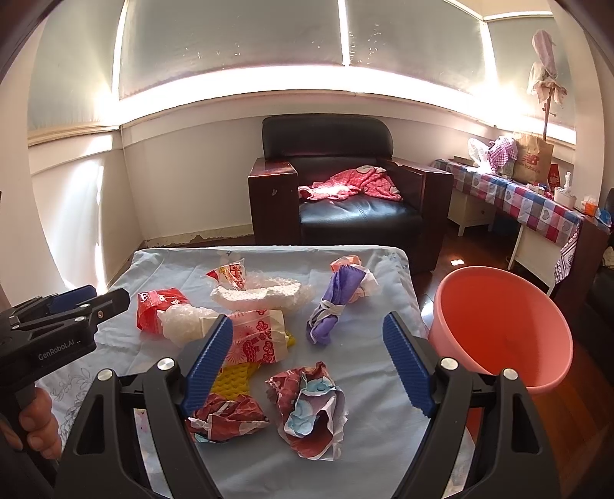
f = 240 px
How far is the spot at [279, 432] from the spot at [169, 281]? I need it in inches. About 12.7 in
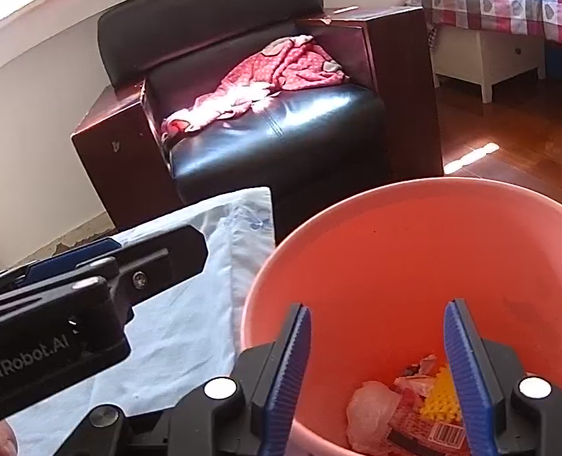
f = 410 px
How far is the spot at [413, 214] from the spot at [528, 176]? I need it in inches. About 39.7 in
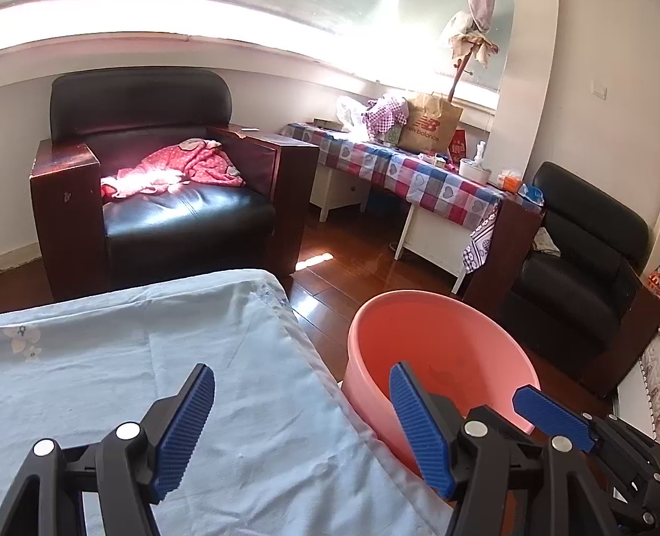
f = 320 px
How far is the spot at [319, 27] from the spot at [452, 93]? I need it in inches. About 36.2 in
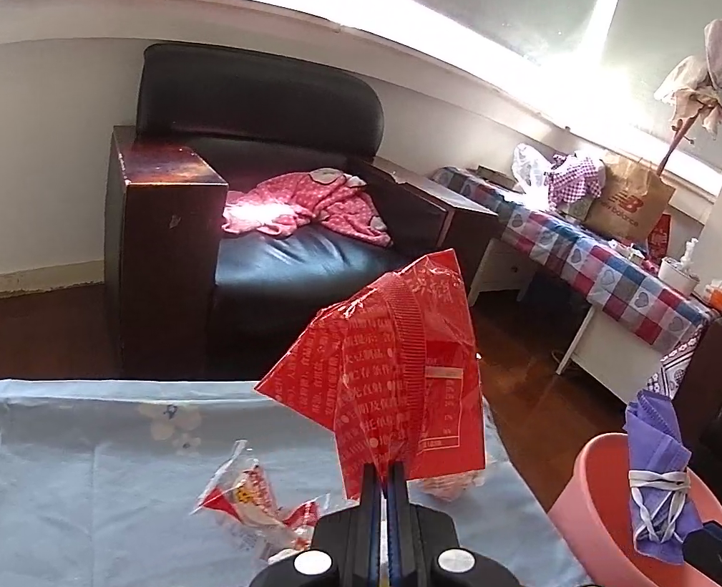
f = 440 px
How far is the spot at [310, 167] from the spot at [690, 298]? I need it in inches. About 55.5 in
